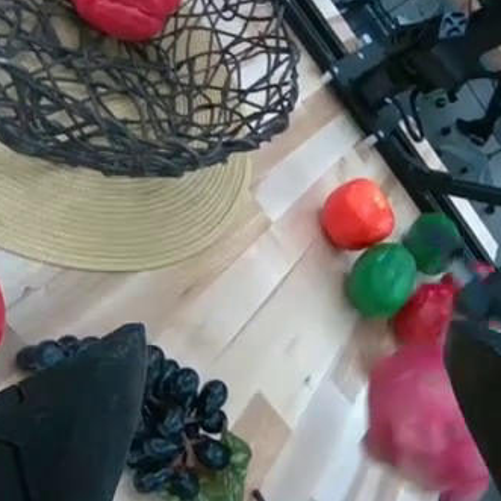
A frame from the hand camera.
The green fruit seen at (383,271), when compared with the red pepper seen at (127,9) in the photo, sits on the right.
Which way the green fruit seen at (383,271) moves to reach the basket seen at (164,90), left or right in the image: left.
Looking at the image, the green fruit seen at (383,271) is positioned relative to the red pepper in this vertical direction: down.
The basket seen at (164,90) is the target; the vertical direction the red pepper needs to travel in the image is down.
